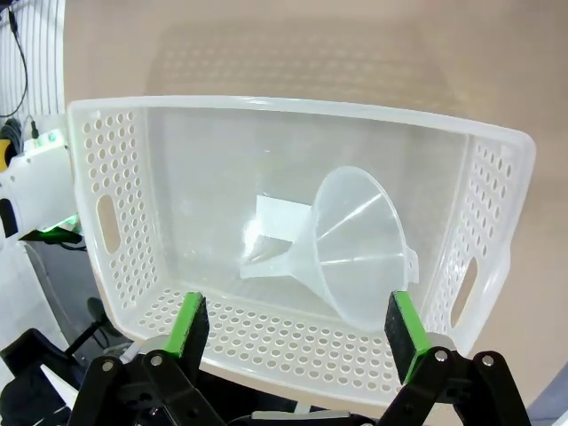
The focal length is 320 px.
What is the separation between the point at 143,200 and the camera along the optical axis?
280 mm

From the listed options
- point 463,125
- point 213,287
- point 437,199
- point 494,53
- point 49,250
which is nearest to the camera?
point 463,125

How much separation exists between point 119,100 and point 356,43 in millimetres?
157

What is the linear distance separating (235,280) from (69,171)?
1.220ft

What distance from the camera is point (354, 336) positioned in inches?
10.71

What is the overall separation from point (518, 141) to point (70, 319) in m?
2.97

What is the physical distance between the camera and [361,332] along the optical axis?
0.28 meters

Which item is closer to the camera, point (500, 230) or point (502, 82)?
point (500, 230)

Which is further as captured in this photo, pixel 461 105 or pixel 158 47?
pixel 158 47

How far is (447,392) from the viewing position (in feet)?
0.30

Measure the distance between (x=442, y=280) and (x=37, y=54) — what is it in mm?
728

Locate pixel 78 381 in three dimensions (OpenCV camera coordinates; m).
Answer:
(-1.209, 0.954, 1.411)

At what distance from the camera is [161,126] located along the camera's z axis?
254 millimetres

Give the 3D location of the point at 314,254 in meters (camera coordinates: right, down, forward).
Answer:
(0.023, 0.031, 0.263)

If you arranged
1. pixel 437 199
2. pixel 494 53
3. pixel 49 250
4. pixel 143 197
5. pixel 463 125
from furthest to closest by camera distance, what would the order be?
pixel 49 250 > pixel 143 197 > pixel 437 199 > pixel 494 53 > pixel 463 125

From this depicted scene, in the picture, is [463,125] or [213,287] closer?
[463,125]

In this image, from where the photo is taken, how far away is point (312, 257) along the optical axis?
0.868 ft

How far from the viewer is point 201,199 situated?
27.3 cm

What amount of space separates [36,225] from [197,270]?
13.18 inches

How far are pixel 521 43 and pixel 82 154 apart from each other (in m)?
0.32

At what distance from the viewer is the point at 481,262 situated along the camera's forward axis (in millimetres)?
157

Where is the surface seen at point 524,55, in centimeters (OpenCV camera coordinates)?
(16.0, -10.9, 15.2)

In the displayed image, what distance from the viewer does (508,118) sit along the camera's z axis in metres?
0.17
